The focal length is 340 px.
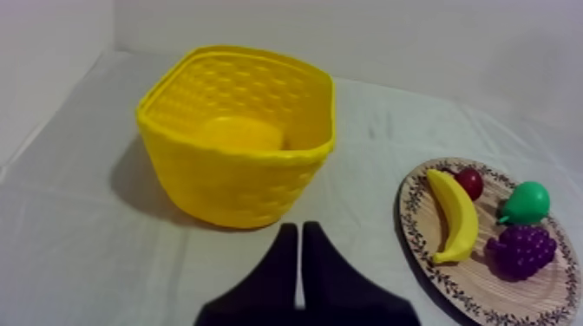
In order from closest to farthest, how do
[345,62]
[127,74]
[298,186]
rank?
[298,186], [127,74], [345,62]

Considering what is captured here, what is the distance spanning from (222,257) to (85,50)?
0.491m

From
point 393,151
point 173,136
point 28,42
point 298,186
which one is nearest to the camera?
point 173,136

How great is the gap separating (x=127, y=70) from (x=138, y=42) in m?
0.104

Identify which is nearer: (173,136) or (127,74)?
(173,136)

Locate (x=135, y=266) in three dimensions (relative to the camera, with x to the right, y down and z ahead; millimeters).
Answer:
(-149, 97, 286)

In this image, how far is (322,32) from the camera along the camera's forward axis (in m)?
0.638

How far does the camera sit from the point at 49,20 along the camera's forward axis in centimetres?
38.3

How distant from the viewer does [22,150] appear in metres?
0.361

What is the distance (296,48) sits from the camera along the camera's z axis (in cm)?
65.8

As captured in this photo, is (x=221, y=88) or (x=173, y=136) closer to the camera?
(x=173, y=136)

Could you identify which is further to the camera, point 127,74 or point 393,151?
point 127,74

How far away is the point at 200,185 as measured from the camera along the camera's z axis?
0.292 m

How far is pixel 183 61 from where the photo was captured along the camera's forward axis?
385mm

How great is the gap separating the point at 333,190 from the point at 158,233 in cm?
21.8

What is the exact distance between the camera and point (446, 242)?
37.6 centimetres

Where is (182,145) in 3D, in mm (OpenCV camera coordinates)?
(-88, -17, 263)

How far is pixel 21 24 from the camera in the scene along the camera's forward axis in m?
0.317

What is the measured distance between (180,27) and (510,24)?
73.3cm

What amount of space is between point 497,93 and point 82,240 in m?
0.879

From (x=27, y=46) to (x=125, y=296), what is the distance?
37.7cm

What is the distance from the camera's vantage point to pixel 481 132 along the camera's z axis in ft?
2.088

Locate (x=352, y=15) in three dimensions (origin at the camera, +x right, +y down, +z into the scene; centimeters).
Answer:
(12.2, -30.1, 61.5)
